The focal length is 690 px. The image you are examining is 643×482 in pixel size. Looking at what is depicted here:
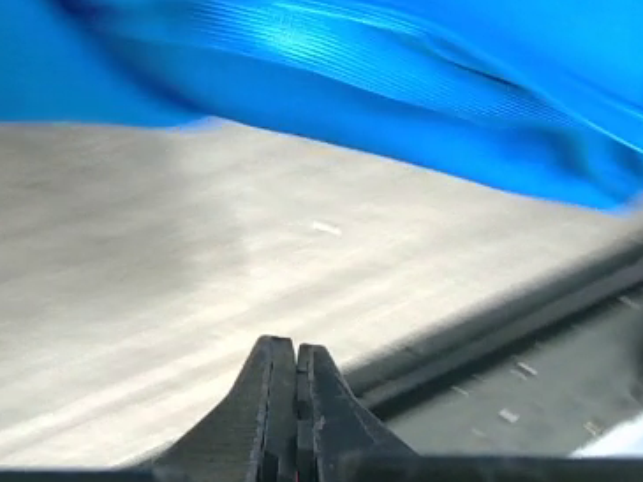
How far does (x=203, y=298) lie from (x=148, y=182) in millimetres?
37

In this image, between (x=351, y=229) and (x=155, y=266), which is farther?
(x=351, y=229)

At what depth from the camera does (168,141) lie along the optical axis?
0.140 m

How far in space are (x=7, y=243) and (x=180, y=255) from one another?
0.124 feet

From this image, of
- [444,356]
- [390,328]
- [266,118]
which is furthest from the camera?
[444,356]

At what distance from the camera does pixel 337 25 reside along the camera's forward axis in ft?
0.438

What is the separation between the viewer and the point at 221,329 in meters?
0.177

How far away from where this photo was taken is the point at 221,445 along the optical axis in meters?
0.088

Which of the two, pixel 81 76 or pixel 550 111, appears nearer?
pixel 81 76

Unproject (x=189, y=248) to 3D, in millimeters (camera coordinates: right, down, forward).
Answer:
(-30, 2, 158)

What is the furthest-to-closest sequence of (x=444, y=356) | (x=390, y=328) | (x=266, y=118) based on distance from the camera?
(x=444, y=356) → (x=390, y=328) → (x=266, y=118)

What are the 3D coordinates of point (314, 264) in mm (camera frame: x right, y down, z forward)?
(-2, 6, 182)

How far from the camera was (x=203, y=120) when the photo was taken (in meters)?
0.140

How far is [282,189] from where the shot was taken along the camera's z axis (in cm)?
16.3

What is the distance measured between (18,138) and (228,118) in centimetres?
4.0

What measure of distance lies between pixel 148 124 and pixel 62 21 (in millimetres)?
25

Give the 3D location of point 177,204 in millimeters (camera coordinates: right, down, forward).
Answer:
(-31, -8, 149)

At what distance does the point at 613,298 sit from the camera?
0.960 feet

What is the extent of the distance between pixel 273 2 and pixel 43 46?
40 mm

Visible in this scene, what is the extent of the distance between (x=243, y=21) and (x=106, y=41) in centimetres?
2.4

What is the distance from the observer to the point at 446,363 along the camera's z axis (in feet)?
0.813

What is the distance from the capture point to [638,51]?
7.44 inches

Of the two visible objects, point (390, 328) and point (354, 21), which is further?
point (390, 328)
